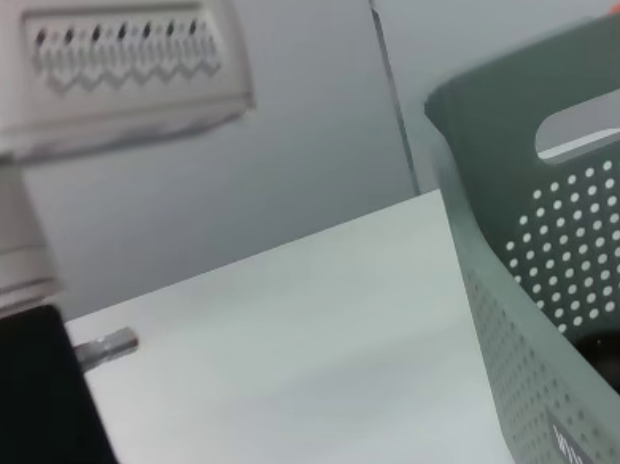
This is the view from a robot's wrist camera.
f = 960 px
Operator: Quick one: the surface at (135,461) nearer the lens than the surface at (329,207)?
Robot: Yes.
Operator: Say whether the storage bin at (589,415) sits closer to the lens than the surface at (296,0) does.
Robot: Yes.
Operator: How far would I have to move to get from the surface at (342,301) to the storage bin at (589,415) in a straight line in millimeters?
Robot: 368
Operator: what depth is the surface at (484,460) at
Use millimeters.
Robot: 484
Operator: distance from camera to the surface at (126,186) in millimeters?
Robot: 820
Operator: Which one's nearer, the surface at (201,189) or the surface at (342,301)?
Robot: surface at (342,301)
